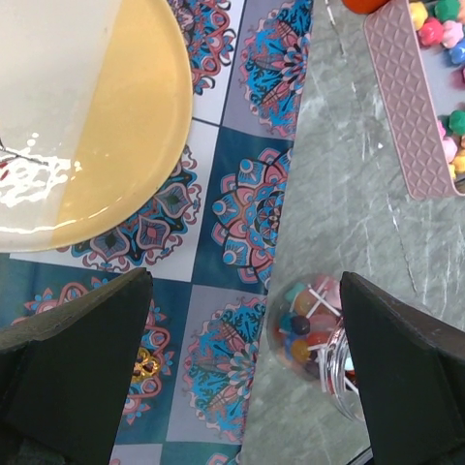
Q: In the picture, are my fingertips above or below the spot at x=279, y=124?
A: Below.
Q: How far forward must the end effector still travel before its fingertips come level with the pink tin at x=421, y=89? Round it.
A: Roughly 20 cm.
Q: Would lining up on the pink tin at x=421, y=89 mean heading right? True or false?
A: true
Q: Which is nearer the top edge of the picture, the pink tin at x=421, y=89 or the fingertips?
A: The pink tin at x=421, y=89.
